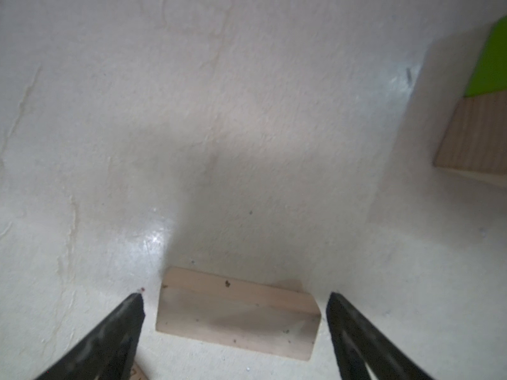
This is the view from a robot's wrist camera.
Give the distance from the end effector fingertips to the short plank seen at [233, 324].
0.8 cm

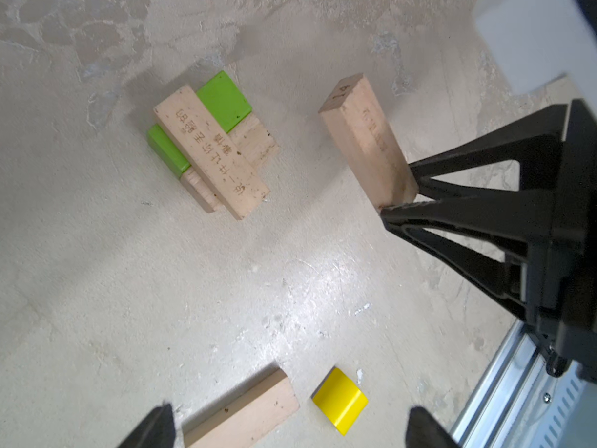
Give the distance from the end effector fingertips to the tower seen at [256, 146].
14.9 cm

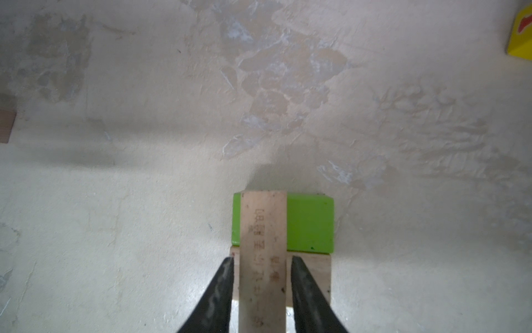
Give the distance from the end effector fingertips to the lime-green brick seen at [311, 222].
3.7 cm

